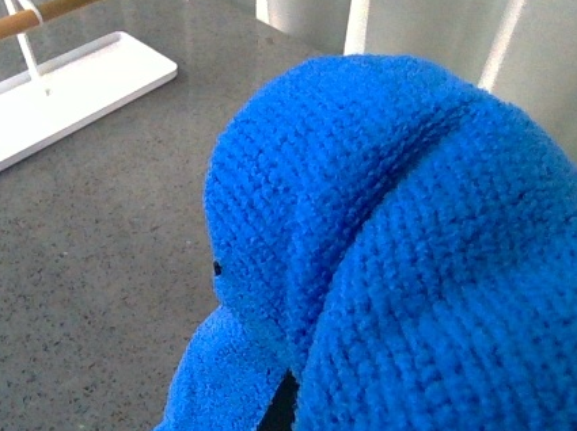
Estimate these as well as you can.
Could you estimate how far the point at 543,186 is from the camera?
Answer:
67 mm
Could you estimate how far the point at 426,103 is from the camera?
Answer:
69 mm
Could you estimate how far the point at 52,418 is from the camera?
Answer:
330 mm
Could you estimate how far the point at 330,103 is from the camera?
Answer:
73 mm
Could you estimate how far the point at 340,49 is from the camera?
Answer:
658 mm
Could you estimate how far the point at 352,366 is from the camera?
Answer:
61 mm
